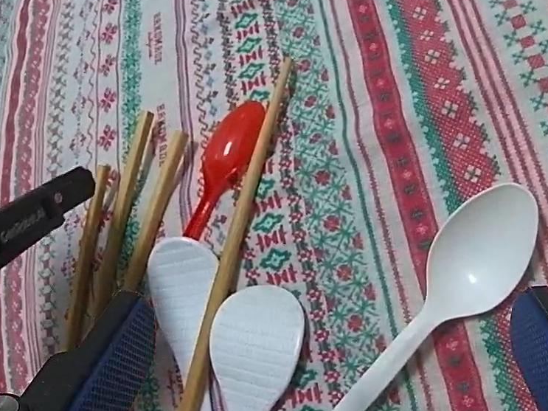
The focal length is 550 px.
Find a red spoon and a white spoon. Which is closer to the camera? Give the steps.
Red spoon: pixel (229, 150), depth ≈ 25.8 cm
White spoon: pixel (479, 257), depth ≈ 18.7 cm
Compare the depths: 18.7 < 25.8
Answer: white spoon
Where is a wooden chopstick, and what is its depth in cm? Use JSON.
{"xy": [229, 264], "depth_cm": 24.1}
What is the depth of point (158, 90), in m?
0.314
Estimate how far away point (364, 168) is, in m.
0.232
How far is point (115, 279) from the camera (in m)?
0.278
